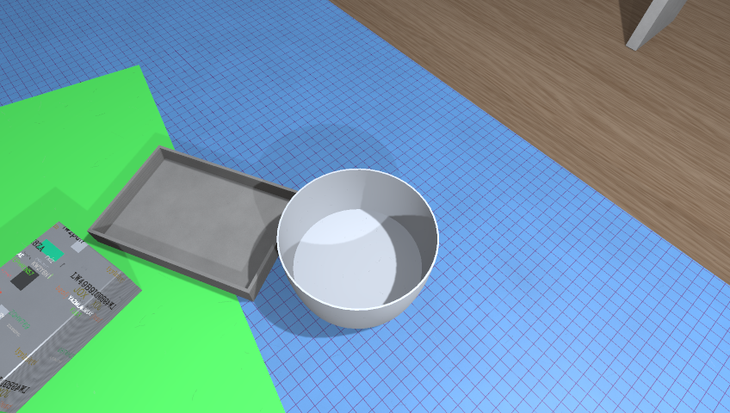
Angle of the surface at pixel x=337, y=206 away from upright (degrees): 10
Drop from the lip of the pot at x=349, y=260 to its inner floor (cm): 5.8
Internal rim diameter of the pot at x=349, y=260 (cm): 13.0
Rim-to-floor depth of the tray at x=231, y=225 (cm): 1.7
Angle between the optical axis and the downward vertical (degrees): 33
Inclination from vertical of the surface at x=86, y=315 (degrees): 0
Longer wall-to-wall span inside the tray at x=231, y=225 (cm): 16.2
